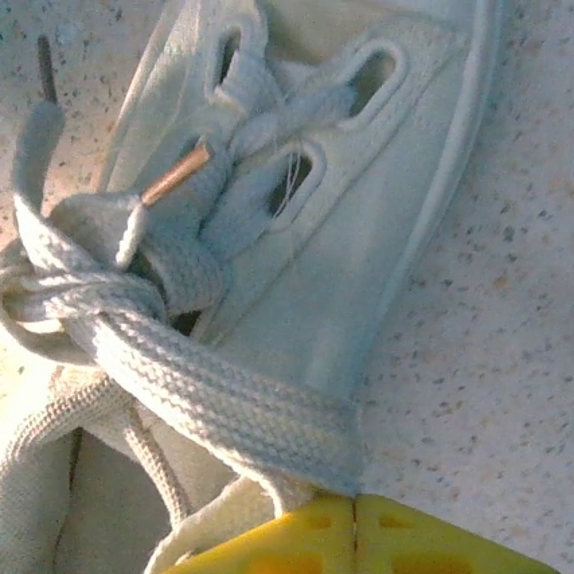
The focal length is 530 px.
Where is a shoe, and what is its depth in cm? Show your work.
Pixel: (207, 297)
Opposite edges: (1, 253), (363, 357)
Span in pixels = √((363 − 1)² + (357 − 253)²) = 377 px
Physical span ≈ 7.9 cm
Distance from the camera = focal length × physical span / span in pixels = 530 × 7.9 / 377 = 11.1 cm
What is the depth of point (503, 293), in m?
0.17
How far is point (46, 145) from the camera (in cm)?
11.6
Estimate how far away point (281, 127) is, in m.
0.12
